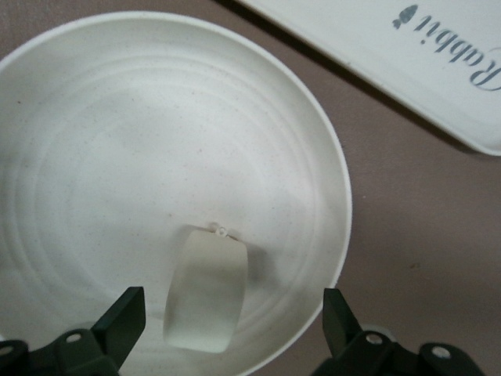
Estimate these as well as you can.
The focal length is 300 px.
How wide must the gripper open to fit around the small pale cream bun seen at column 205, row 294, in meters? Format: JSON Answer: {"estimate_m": 0.037}
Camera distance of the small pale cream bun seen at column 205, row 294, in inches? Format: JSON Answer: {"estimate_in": 5.7}
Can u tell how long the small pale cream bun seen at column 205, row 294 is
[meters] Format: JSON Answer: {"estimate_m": 0.065}
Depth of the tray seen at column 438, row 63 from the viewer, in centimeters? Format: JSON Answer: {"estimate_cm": 17.6}
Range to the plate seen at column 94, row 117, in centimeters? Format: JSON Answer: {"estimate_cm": 15.9}
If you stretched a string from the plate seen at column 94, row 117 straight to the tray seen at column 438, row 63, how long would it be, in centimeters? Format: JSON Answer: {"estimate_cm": 19.7}
